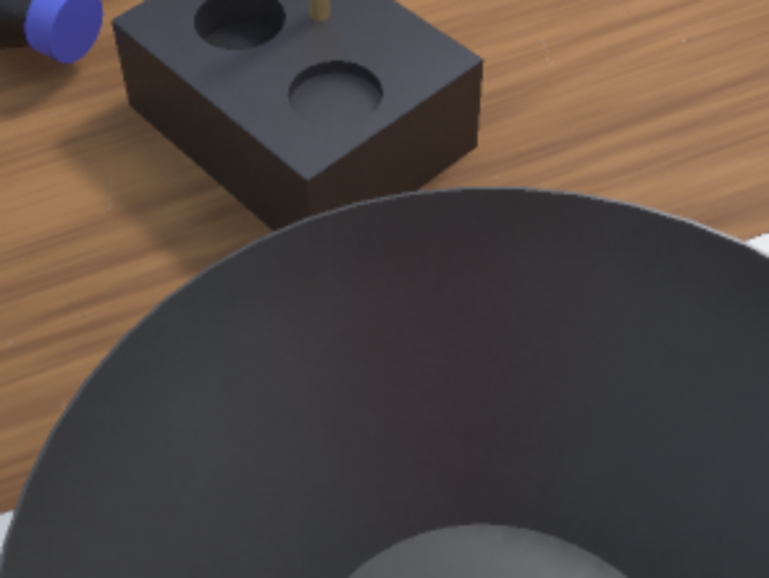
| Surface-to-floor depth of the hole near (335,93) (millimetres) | 6 |
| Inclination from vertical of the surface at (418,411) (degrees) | 40 |
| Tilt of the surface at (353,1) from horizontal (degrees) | 0 |
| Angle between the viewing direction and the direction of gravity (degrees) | 37 |
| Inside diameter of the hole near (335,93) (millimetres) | 32 |
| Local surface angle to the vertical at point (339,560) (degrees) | 43 |
